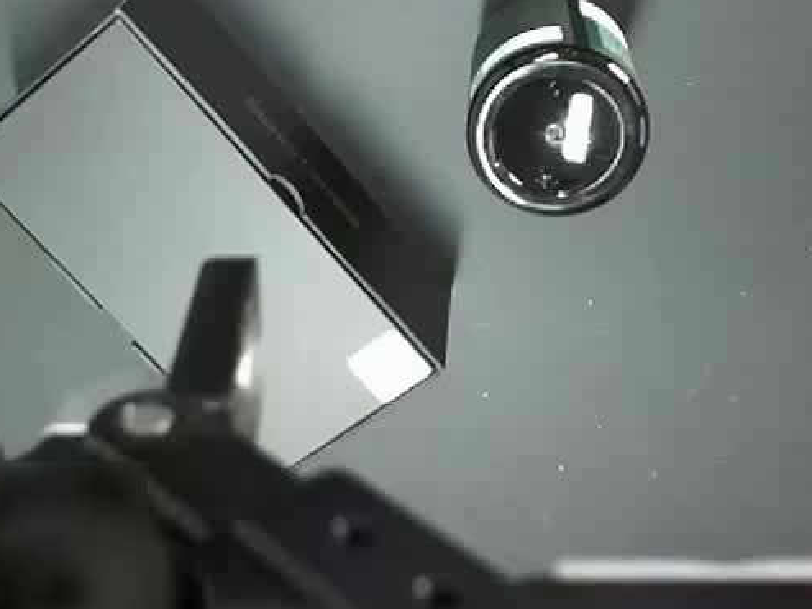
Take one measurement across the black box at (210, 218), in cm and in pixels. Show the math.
Actual size ≈ 19.4 cm
Edges: (61, 61), (386, 403)
Apparent size = √((386 - 61)² + (403 - 61)²) = 472 px
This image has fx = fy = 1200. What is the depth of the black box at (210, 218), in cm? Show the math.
Distance from the camera = focal length · actual size / apparent size = 1200 · 19.4 / 472 = 49.3 cm
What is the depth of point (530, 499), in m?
0.616
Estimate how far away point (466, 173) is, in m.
0.551
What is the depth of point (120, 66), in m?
0.469
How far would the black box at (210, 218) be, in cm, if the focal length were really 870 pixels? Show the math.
Distance from the camera = focal length · actual size / apparent size = 870 · 19.4 / 472 = 35.8 cm
